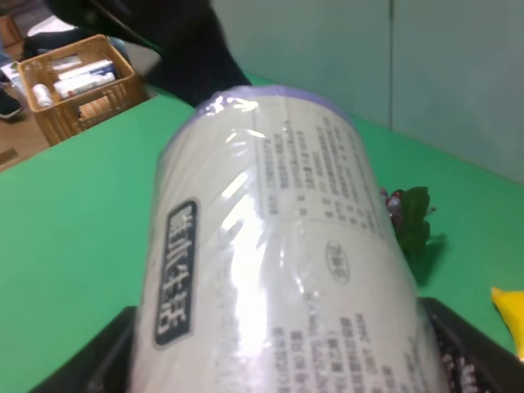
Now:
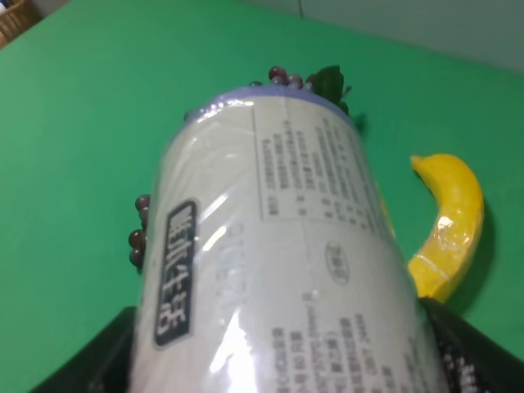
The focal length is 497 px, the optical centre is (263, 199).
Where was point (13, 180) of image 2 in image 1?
[104, 237]
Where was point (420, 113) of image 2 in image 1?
[503, 244]
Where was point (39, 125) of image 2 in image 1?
[136, 190]
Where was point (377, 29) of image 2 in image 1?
[467, 155]
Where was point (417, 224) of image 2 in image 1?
hidden
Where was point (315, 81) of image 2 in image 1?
[404, 197]
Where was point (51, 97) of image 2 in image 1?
[151, 166]
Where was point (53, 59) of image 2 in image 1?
[159, 133]
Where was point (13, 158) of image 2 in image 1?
[108, 216]
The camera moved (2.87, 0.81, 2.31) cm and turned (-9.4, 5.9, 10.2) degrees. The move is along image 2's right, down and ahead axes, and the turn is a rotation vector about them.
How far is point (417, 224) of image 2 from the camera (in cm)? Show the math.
Match in image 1: hidden, so can't triangulate
Estimated depth ≈ 42.5 cm
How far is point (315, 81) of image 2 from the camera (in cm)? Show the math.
Match in image 1: (404, 197)
Lens distortion: small
Without the rotation = (404, 197) rotated by (9.4, -5.9, -10.2) degrees = (342, 96)
Disparity in x = 342 - 315 = 27 px
Pixels from centre = 342 - 263 = 79 px
Depth = (focal length * move right - pixels from centre * move ahead) / disparity = (497 * 2.87 - 79 * 2.31) / 27 = (1426.39 - 182.49) / 27 = 1243.9 / 27 = 46.1 cm
